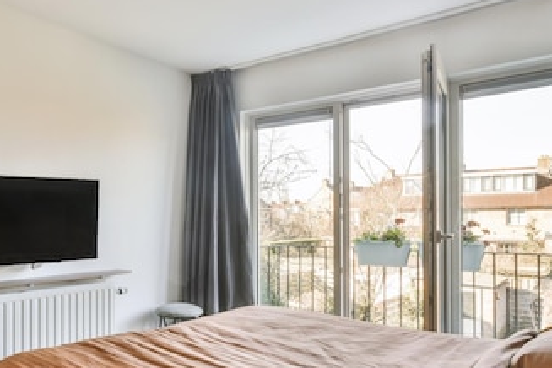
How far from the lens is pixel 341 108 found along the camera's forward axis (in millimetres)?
3718

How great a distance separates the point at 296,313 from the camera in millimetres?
2386

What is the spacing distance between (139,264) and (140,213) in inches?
16.3

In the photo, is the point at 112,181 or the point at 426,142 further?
the point at 112,181

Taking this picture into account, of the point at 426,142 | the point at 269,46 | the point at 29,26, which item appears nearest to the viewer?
the point at 426,142

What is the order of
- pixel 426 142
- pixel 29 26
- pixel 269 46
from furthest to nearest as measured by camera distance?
pixel 269 46
pixel 29 26
pixel 426 142

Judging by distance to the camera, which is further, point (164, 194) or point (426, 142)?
point (164, 194)

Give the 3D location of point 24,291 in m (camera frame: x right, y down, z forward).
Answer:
(-1.59, 0.68, 2.63)

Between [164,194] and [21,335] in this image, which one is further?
[164,194]

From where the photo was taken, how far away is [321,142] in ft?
12.5

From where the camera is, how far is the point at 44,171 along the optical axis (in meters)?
2.91

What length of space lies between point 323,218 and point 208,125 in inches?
49.9

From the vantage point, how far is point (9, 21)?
278 centimetres

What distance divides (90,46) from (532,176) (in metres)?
3.10

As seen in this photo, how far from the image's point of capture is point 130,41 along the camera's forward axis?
11.1ft

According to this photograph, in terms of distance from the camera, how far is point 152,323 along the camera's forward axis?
363 centimetres

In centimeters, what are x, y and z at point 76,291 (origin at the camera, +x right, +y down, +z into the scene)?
(-138, 74, 292)

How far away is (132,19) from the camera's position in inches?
118

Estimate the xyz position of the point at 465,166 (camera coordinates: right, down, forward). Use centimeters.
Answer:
(123, -10, 319)

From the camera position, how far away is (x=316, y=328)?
2099 millimetres

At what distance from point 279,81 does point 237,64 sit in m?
0.41

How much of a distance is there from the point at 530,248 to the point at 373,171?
3.72ft

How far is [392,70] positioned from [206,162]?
5.30 feet
